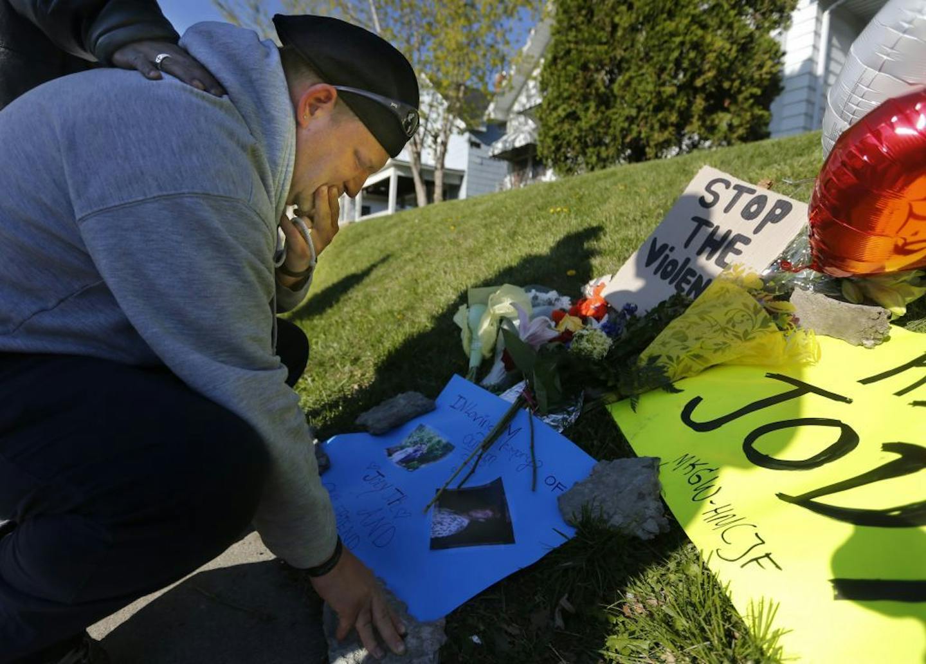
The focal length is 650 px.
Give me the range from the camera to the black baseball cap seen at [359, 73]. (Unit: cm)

96.8

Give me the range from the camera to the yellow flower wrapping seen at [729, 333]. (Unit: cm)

143.4

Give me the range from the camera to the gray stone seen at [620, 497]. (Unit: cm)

116.1

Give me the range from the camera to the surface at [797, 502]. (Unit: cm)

109.5

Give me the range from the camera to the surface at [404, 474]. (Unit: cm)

141.8

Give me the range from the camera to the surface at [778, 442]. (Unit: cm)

123.5

